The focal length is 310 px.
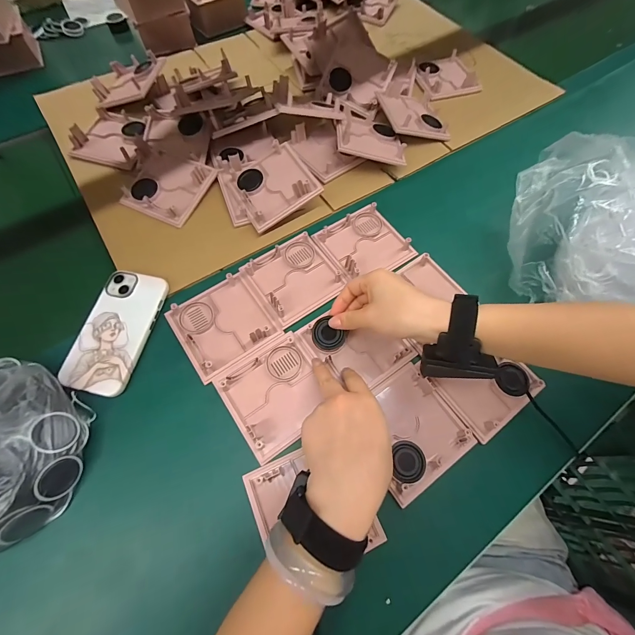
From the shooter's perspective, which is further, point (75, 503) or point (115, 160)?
point (115, 160)

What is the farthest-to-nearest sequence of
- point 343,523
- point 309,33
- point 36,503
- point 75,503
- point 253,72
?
point 253,72
point 309,33
point 75,503
point 36,503
point 343,523

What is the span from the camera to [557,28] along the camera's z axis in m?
1.102

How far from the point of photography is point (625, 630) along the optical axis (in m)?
0.346

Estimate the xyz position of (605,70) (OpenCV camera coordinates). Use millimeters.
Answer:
(572, -491, 624)

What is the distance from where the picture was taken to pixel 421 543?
0.324 m

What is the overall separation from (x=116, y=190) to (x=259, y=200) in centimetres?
22.1

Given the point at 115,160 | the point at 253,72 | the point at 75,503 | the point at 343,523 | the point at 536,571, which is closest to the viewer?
the point at 343,523

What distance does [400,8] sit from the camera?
69.9cm

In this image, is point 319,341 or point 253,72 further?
point 253,72

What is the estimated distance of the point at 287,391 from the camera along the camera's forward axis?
1.157 ft

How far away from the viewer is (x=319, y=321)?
1.196 ft

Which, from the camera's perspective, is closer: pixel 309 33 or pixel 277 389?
pixel 277 389

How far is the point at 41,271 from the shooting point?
65.2 cm

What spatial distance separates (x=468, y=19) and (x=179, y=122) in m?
1.175

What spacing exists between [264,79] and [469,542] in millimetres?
802

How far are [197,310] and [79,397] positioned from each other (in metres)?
0.154

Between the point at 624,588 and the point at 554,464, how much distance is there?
406mm

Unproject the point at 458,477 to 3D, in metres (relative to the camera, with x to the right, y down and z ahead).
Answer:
(0.154, 0.174, 0.341)

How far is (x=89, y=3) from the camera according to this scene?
0.745 meters

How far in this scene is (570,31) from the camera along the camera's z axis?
41.91 inches

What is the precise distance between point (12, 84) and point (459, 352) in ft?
2.983

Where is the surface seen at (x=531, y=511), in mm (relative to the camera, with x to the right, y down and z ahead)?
(292, 264, 426)
